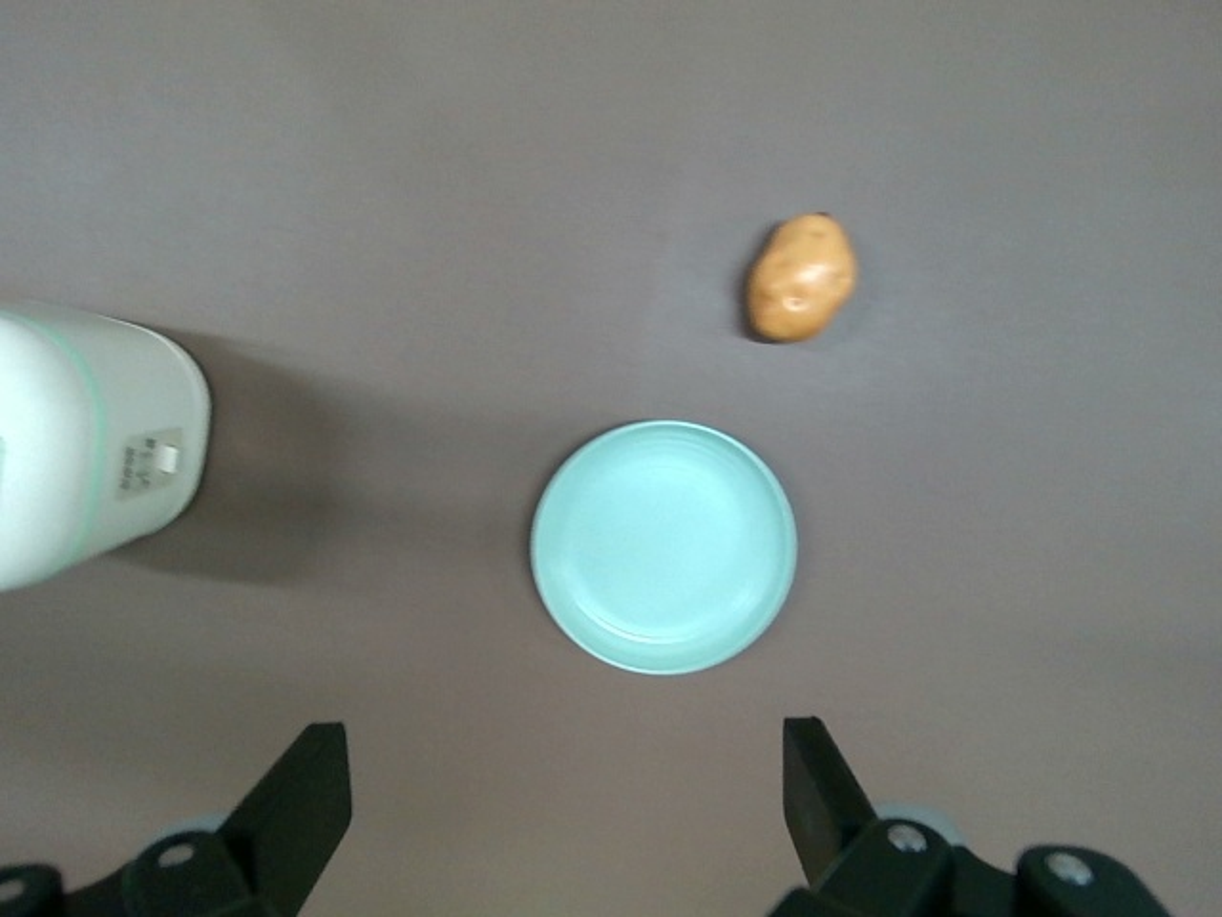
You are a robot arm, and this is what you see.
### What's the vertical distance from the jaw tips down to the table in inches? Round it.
Around 17 in

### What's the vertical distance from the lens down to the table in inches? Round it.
Around 22 in

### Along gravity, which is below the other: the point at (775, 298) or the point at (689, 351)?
The point at (689, 351)

